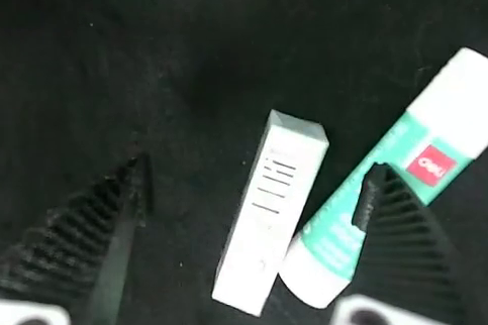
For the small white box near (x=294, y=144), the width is 1.8 cm.
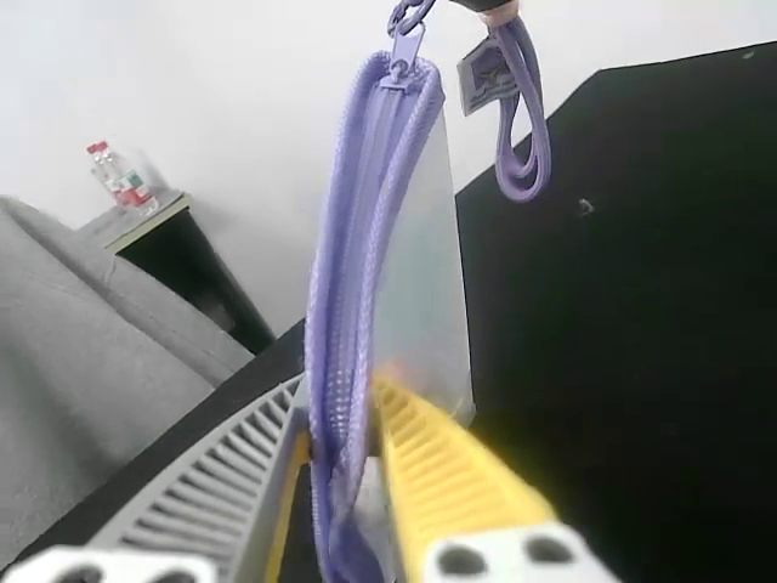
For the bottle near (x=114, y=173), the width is 8.5 cm.
